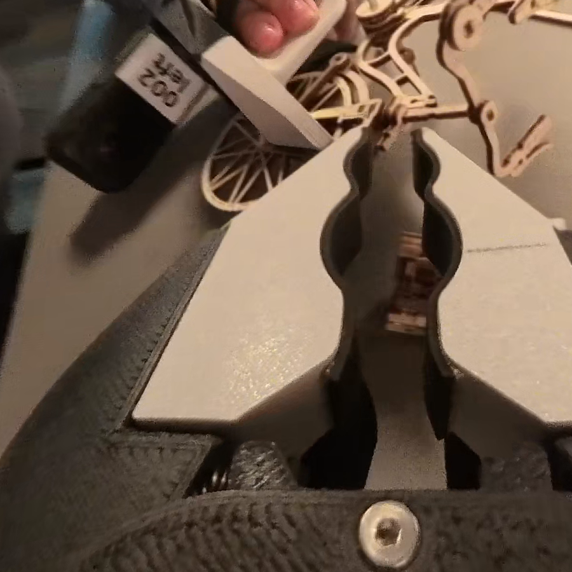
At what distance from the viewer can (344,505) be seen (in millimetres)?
58

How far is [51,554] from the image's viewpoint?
6.6 cm

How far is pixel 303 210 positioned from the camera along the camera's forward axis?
102 millimetres

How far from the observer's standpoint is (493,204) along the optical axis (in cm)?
9.4

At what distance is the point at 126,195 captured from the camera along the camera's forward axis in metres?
0.30

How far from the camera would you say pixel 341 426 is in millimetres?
195

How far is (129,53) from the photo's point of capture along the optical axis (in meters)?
0.28
